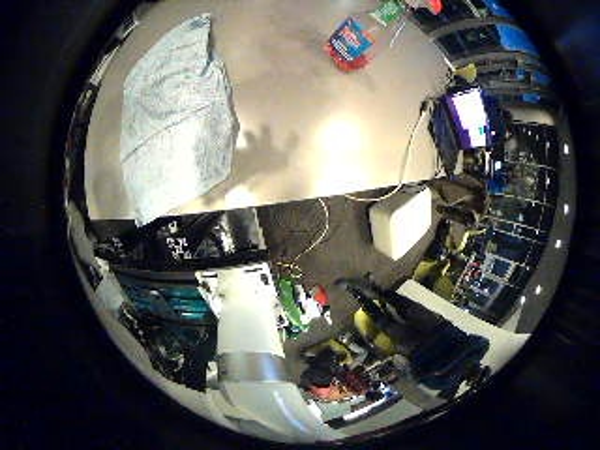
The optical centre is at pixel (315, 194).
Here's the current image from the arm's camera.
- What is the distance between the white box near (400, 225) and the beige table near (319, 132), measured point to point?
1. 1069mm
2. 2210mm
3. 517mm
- 1
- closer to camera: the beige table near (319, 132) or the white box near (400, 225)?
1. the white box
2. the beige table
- 2
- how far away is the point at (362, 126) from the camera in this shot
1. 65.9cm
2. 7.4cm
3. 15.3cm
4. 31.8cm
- 4
